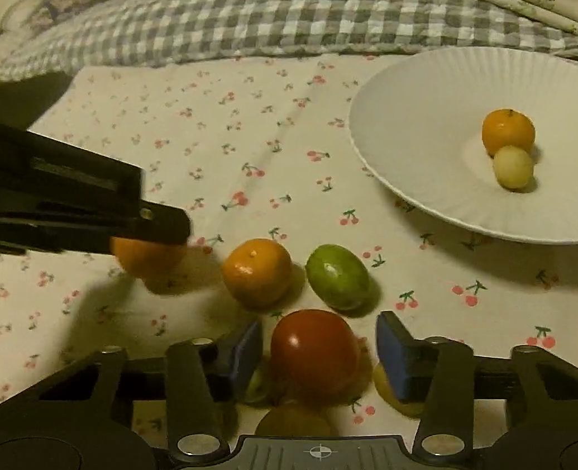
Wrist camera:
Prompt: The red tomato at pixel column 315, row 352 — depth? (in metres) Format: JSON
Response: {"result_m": 0.159}

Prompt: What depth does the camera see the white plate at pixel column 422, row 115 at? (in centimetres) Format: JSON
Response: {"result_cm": 27.0}

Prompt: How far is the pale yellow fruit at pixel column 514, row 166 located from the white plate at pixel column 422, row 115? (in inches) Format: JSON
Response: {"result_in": 3.1}

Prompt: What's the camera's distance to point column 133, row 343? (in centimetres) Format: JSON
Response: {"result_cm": 21.0}

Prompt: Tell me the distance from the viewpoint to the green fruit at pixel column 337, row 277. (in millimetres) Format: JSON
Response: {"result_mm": 192}

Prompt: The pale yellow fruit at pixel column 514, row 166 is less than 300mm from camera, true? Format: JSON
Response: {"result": true}

